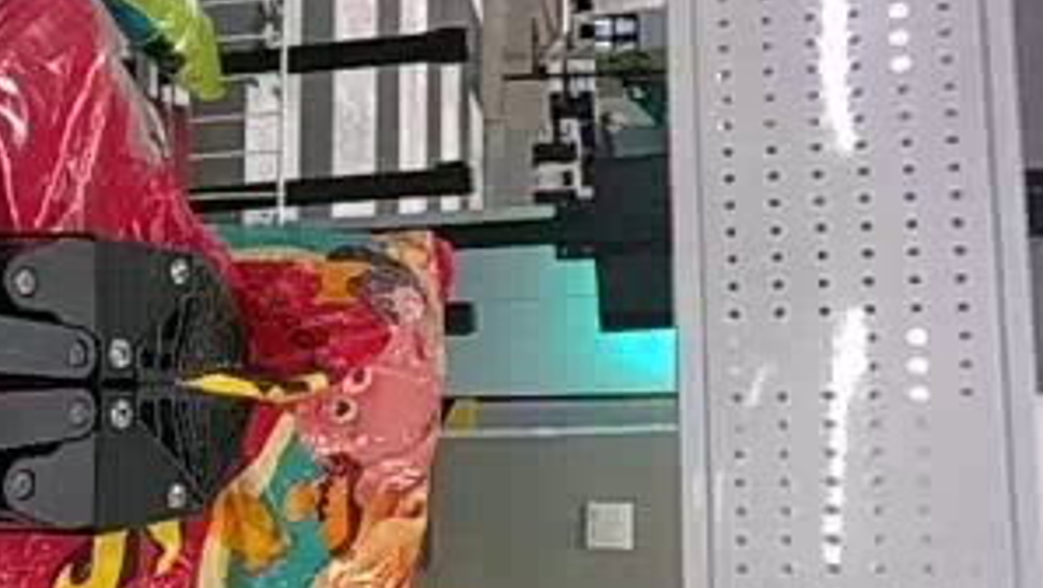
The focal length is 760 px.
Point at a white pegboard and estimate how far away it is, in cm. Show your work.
Position in the image: (876, 488)
Endpoints: (702, 324), (1031, 312)
Span in the image = √((1031 − 702)² + (324 − 312)²) = 329 px
True span ≈ 18.0 cm
Depth = focal length × true span ÷ span in the image = 760 × 18.0 ÷ 329 = 41.6 cm
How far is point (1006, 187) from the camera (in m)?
0.429
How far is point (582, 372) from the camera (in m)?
2.070
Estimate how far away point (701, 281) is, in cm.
44.4
